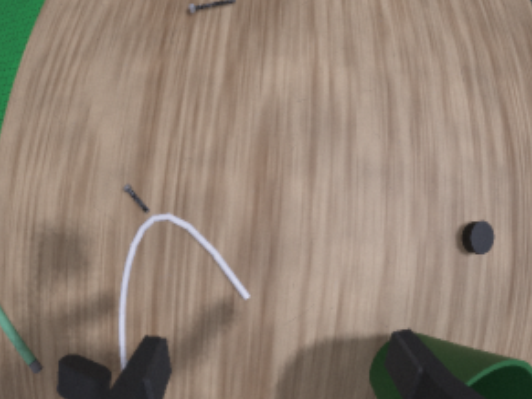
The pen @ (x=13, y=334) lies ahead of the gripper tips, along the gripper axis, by 90 mm.
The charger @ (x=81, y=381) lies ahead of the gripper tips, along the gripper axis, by 66 mm.
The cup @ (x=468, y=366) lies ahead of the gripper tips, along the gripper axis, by 11 mm.
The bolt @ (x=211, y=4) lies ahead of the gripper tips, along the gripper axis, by 170 mm.
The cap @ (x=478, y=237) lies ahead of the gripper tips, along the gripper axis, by 105 mm.
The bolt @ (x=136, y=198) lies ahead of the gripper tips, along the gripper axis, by 124 mm.
